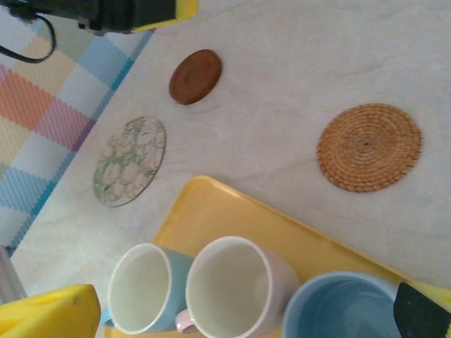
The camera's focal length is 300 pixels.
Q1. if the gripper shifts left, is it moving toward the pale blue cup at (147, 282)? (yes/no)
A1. Yes

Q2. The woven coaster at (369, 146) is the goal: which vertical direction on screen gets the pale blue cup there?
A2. Up

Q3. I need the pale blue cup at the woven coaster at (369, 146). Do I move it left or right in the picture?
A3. Right

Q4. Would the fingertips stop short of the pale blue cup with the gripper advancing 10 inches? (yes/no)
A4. No

